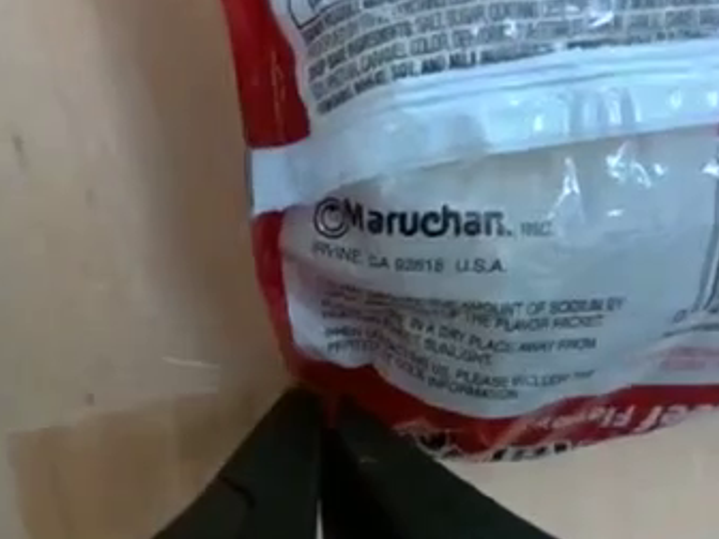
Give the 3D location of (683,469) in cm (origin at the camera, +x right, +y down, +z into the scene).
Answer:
(6.1, 3.9, 14.2)

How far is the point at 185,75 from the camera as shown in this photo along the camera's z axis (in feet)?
0.338

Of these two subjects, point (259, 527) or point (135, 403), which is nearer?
point (259, 527)

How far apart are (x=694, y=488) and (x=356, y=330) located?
91 millimetres

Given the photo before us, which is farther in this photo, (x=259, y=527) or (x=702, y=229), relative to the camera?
(x=702, y=229)

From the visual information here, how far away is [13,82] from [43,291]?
30mm

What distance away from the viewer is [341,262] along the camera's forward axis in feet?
0.265

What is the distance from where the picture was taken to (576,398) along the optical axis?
0.317 feet

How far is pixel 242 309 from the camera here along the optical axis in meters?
0.106

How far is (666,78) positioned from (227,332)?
0.214 ft

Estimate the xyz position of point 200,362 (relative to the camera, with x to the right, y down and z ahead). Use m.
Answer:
(-0.024, 0.014, 0.103)

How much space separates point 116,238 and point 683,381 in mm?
82

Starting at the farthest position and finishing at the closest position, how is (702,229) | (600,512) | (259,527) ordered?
(600,512)
(702,229)
(259,527)

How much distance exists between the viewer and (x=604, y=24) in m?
0.079

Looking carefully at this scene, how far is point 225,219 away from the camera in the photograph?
4.13 inches

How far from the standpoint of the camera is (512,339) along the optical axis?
84 millimetres

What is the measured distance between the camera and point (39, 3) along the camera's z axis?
0.095 meters

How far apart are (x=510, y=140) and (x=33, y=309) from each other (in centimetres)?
6.7

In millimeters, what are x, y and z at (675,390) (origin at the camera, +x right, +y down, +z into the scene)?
(44, 17, 104)

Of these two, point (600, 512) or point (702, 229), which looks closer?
point (702, 229)

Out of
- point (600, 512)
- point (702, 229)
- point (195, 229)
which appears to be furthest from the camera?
point (600, 512)

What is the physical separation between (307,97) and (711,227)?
0.047 meters

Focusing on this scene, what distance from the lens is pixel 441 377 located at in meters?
0.089
